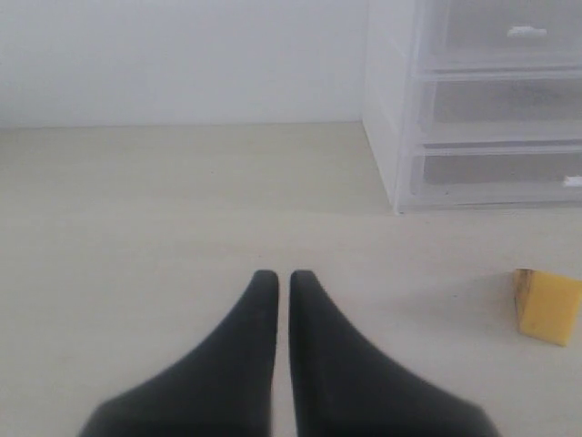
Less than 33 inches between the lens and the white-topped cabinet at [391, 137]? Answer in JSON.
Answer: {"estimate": true}
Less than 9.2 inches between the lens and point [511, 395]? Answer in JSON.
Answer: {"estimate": false}
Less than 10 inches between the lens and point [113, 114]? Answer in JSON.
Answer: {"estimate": false}
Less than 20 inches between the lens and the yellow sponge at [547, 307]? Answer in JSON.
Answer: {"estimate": true}
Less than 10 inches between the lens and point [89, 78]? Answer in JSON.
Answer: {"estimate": false}
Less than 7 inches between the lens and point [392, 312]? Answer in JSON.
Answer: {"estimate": false}
